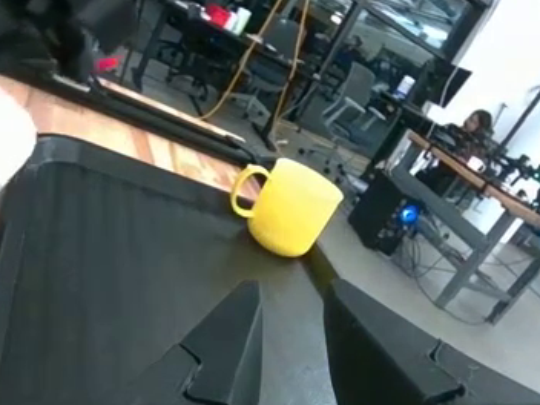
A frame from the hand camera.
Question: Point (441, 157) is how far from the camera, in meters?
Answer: I'd estimate 3.28 m.

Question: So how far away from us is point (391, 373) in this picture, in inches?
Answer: Maybe 3 in.

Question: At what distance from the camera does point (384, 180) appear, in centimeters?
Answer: Maybe 356 cm.

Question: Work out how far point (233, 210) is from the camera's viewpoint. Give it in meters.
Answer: I'd say 0.62 m.

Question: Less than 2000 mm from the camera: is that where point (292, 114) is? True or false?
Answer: false

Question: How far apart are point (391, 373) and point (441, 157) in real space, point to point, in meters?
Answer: That's roughly 3.40 m.

